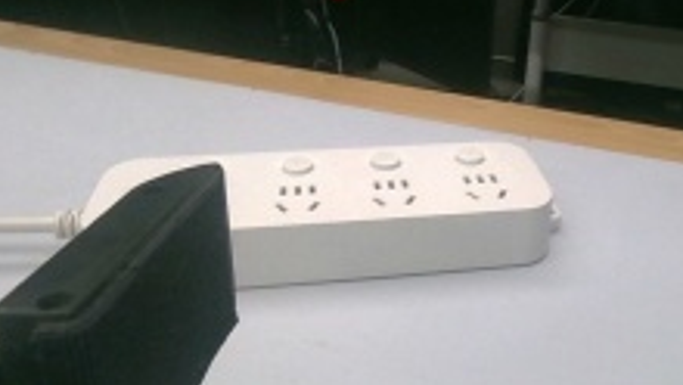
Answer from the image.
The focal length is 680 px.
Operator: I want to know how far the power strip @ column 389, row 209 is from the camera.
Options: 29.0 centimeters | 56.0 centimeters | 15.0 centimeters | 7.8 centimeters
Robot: 29.0 centimeters
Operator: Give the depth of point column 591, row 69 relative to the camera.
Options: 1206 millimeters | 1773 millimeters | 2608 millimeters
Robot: 1773 millimeters
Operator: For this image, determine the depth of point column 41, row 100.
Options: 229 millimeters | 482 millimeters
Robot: 482 millimeters
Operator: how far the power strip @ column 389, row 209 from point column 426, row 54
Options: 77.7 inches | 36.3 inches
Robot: 77.7 inches
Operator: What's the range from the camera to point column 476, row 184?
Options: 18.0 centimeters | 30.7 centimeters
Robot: 30.7 centimeters
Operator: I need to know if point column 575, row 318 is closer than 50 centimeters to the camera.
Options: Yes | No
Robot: Yes
